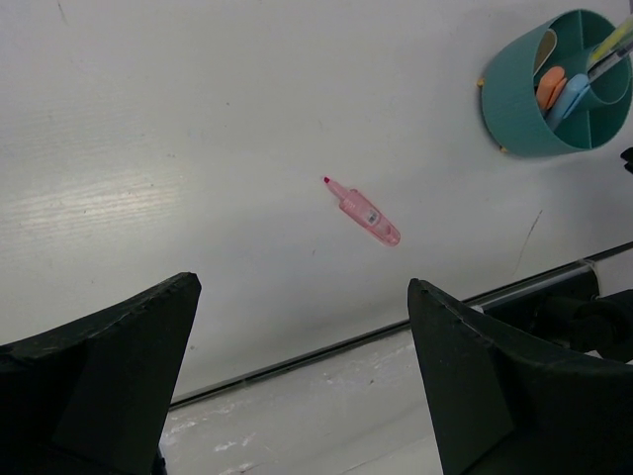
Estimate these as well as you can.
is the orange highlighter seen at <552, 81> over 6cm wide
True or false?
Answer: false
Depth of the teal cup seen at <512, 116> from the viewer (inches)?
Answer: I'd estimate 16.9in.
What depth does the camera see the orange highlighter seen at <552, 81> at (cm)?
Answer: 37.5cm.
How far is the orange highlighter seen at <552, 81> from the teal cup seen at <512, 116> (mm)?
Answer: Approximately 58mm.
